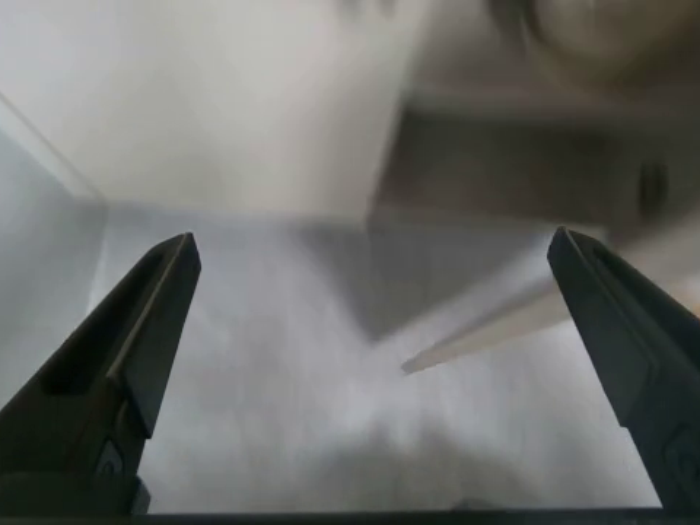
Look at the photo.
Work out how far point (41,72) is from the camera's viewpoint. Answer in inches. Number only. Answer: 16.4
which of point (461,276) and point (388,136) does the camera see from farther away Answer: point (461,276)
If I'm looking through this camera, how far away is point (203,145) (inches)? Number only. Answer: 20.5
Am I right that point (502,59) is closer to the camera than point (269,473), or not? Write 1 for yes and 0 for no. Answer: 1
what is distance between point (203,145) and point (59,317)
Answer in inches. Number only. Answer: 14.1
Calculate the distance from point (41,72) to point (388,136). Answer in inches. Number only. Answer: 13.0
